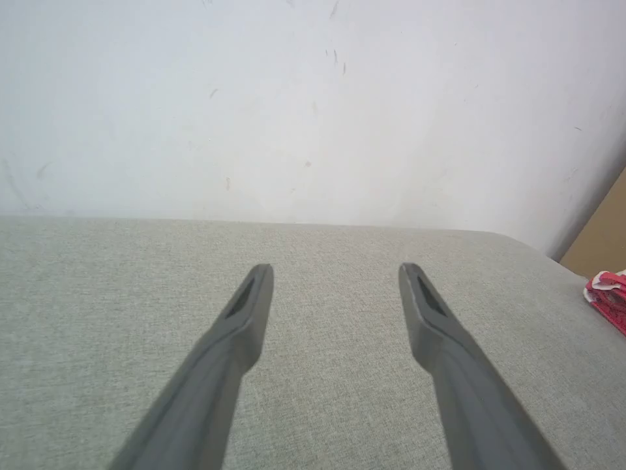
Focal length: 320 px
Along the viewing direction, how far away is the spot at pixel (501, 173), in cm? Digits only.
69.8
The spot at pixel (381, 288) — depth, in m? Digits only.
0.301
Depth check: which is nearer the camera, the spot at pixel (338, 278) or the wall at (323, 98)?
spot at pixel (338, 278)
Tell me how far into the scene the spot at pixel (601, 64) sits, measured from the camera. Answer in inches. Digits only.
24.8
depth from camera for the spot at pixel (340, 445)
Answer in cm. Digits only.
16.3
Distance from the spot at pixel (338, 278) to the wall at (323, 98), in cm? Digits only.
31.5
